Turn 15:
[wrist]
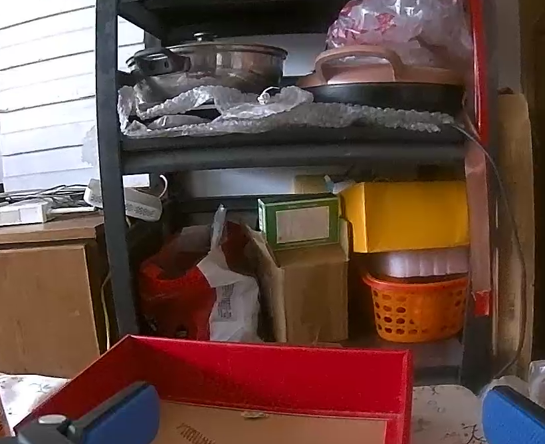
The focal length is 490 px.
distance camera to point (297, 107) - 26 in
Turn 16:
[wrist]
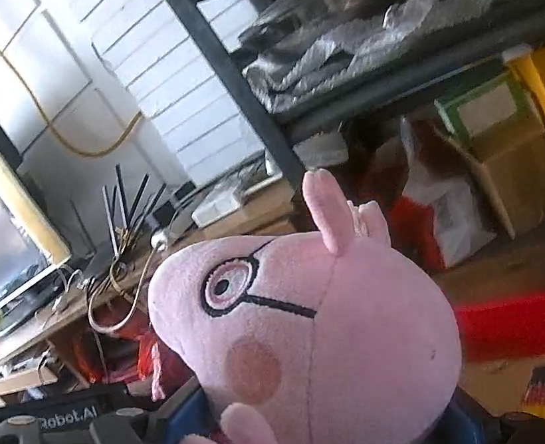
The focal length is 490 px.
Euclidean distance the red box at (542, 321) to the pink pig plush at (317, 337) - 15 in
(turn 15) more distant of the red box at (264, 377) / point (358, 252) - point (358, 252)
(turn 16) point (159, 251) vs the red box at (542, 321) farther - point (159, 251)
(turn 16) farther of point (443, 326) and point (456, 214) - point (456, 214)
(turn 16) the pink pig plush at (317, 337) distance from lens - 4 in
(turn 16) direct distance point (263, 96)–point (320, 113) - 3 in
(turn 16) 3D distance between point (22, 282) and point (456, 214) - 51 in
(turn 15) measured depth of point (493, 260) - 26 in
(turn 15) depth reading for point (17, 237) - 30 in
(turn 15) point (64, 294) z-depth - 30 in
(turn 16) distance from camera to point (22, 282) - 57 in
